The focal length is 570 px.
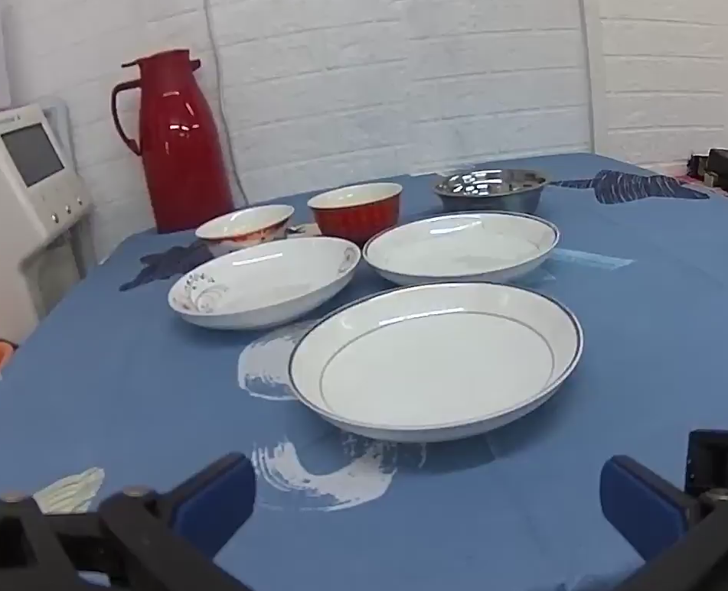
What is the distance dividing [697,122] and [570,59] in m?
0.338

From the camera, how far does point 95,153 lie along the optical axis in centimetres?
93.7

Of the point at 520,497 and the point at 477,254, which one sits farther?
the point at 477,254

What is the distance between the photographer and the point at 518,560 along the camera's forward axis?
0.213 metres

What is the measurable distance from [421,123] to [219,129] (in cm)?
36.0

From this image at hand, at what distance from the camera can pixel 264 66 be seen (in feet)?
3.049

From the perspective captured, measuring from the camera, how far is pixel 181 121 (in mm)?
846

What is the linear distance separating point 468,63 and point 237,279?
0.643m

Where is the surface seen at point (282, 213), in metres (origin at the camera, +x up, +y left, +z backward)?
(0.096, 0.097, -0.666)

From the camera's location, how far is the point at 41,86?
2.882ft

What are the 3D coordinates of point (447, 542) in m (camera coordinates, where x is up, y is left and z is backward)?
(-0.108, -0.035, -0.233)

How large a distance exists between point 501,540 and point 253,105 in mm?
884

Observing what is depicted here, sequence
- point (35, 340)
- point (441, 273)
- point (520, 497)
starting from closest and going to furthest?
point (520, 497), point (441, 273), point (35, 340)

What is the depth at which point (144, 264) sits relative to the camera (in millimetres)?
753

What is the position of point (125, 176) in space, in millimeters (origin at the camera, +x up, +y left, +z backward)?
(217, 436, -961)

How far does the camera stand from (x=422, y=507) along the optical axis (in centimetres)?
25.7

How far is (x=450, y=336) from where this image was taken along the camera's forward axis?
0.388m

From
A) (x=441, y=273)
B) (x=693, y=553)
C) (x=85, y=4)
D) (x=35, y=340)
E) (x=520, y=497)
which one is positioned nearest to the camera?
(x=693, y=553)

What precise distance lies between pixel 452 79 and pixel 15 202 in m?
0.755

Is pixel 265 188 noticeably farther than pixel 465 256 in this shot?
Yes

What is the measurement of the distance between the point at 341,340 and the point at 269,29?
28.57 inches

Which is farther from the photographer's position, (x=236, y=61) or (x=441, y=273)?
(x=236, y=61)

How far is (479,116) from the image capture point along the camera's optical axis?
1002 mm
